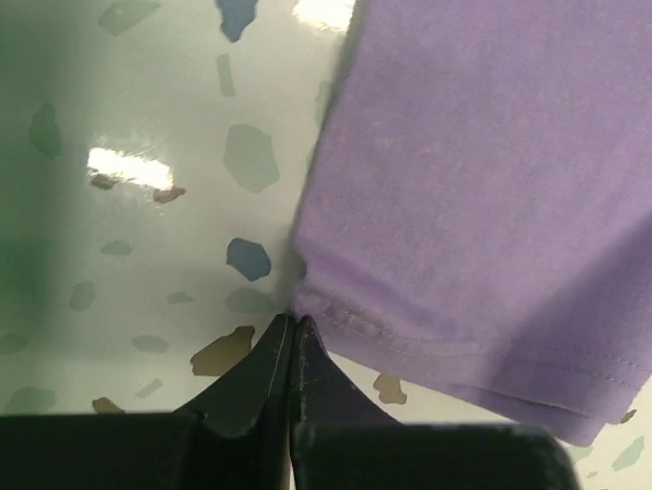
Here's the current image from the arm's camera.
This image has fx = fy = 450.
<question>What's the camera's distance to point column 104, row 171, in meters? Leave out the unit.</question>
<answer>0.122</answer>
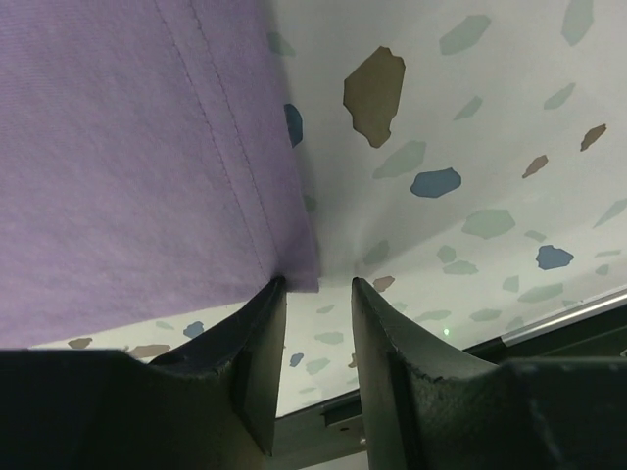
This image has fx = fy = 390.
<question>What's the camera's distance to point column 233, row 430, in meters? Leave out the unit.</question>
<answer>0.064</answer>
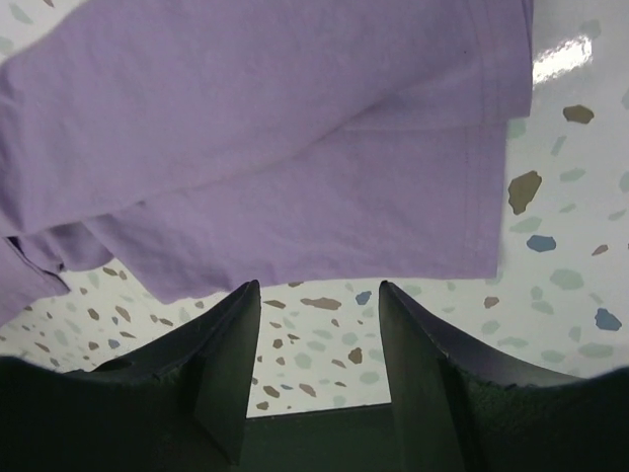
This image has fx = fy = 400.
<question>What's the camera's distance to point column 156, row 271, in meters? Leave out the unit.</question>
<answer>0.331</answer>
